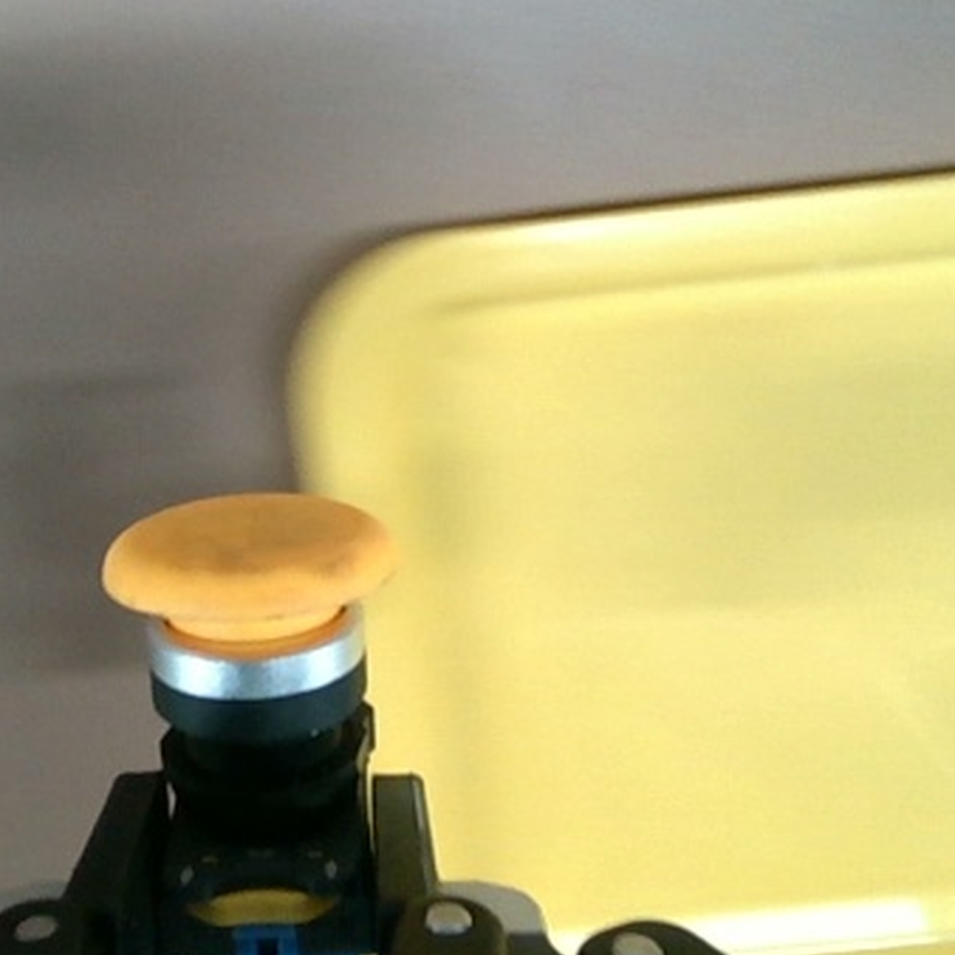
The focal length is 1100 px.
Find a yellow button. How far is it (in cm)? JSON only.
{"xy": [235, 569], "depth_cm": 14.2}
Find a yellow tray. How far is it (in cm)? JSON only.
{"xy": [806, 620], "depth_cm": 29.4}
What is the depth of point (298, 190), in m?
0.25
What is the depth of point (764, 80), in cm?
24.5
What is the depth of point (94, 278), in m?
0.26
